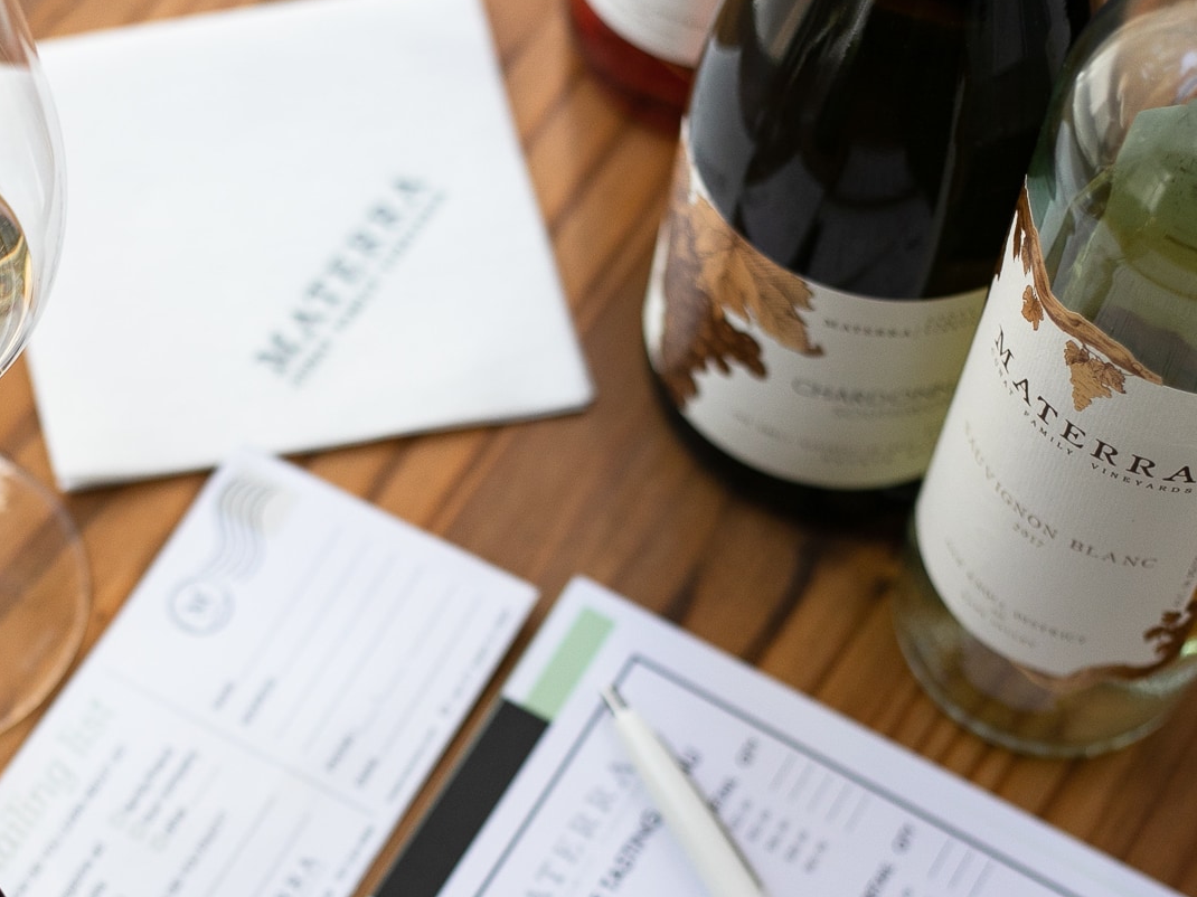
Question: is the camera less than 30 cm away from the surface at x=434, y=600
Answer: no

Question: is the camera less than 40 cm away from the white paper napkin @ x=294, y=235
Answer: no

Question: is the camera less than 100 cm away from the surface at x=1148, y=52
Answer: yes

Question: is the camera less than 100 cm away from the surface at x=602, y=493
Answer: yes

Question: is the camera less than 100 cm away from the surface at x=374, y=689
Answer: yes

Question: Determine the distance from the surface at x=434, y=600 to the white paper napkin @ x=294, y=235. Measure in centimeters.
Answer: about 10.0 cm

